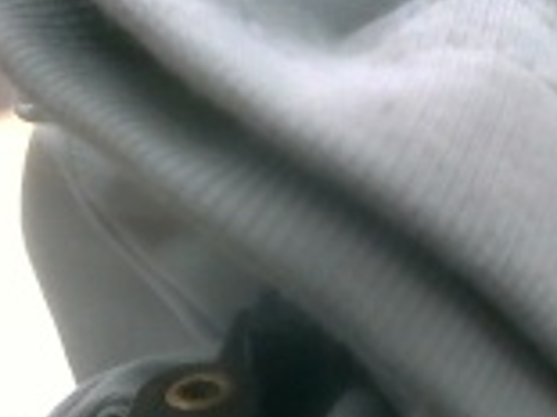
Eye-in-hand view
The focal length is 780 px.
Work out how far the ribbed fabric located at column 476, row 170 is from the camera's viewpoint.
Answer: It's 0.056 metres away.
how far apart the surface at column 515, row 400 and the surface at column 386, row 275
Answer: roughly 0.014 metres
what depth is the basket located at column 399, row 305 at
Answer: I don't see any basket in this image.
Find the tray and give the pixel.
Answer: I'd need a view that shows the tray, and this one doesn't.
